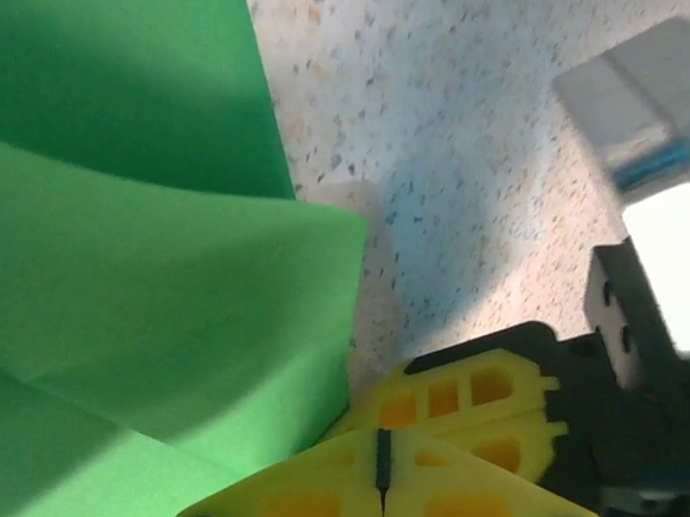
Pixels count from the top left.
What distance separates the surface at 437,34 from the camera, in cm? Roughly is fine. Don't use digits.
thirteen centimetres
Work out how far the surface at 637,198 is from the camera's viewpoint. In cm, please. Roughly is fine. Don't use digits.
seven centimetres
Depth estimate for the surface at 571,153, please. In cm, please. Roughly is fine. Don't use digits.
twenty-two centimetres
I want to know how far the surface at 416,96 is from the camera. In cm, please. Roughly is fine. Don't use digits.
thirteen centimetres
